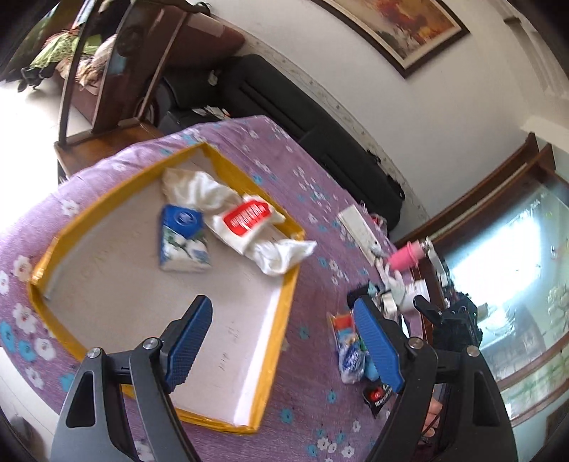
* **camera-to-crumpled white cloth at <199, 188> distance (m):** 0.265
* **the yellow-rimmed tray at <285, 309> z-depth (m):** 0.252
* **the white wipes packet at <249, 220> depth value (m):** 0.296
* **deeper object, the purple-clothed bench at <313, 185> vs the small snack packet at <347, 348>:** purple-clothed bench
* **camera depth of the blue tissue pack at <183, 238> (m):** 0.217
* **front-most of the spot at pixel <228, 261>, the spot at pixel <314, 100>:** spot at pixel <228, 261>
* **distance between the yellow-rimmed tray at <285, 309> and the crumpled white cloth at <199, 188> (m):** 0.187
